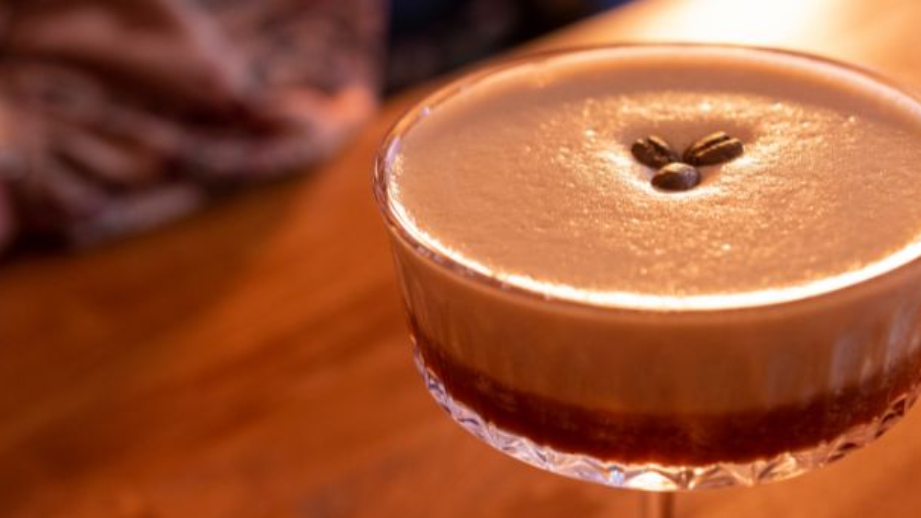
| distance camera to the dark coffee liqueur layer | 261 millimetres |
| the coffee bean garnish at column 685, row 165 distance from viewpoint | 268 millimetres |
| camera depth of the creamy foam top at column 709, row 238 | 255 millimetres |
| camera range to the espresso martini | 252 millimetres |
